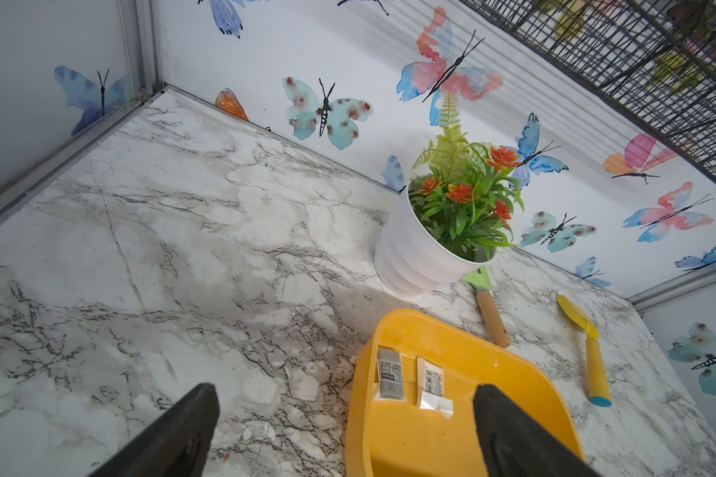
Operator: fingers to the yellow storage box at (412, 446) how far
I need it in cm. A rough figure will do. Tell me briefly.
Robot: From the end effector fingertips to the yellow storage box at (412, 446) it is 23 centimetres.
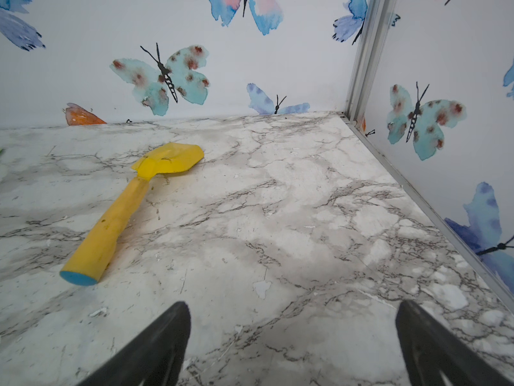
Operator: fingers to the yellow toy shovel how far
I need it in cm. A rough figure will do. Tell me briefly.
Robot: From the end effector fingertips to the yellow toy shovel it is 20 centimetres.
